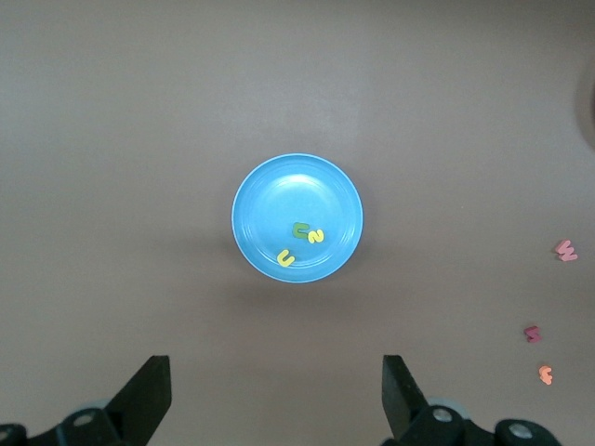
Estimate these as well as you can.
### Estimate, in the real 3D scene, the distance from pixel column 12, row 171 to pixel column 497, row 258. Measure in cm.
My estimate is 78.1 centimeters.

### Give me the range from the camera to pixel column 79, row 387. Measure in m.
It's roughly 0.615 meters from the lens.

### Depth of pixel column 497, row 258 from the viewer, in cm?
Somewhere near 58.1 centimeters.

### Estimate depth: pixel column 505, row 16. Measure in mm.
That's 525 millimeters.

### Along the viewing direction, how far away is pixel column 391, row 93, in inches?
21.3 inches.

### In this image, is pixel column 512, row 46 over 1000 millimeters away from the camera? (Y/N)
N

